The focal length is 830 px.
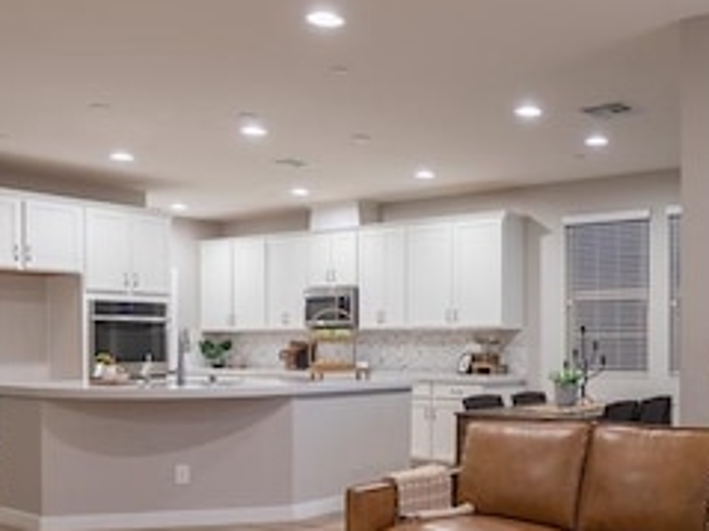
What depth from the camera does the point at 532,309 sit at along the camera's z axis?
7830mm

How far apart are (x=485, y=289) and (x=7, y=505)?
159 inches

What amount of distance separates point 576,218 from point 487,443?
4516mm

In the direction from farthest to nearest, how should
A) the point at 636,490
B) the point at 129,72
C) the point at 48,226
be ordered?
the point at 48,226 → the point at 129,72 → the point at 636,490

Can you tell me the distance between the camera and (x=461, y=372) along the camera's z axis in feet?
26.9

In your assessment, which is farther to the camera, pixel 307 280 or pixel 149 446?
pixel 307 280

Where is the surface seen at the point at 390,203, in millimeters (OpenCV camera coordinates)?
(444, -638, 9148)

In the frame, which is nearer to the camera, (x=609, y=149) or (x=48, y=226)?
(x=609, y=149)

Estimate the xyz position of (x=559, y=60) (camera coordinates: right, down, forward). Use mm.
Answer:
(1103, -1083, 4438)

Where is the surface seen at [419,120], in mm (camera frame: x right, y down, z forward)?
(484, -963, 5816)

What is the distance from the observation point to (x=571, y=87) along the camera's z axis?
192 inches

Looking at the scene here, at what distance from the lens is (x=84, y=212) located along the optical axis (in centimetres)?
825

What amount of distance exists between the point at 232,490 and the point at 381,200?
13.6 ft

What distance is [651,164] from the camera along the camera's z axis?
6.74 meters

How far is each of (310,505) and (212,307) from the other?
16.1 feet

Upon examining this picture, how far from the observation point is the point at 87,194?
8890 mm

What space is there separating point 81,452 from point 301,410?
52.6 inches

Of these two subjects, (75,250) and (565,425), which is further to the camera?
(75,250)

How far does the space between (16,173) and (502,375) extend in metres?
4.66

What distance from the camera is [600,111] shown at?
208 inches

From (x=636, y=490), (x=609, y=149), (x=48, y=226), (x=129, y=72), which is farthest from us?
(x=48, y=226)

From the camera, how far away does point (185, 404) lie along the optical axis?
5.73 meters

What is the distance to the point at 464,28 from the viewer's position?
410 cm
